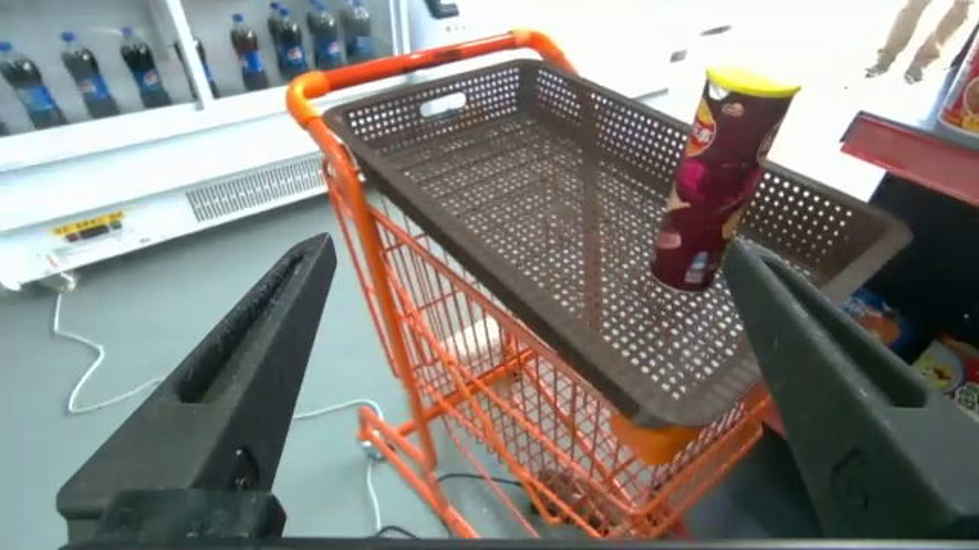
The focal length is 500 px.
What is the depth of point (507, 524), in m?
1.01
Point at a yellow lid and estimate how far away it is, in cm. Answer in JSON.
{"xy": [742, 81], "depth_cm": 35.4}
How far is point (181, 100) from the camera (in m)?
1.50
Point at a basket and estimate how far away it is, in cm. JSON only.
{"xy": [484, 219], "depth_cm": 56.7}
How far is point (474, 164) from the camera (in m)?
0.64
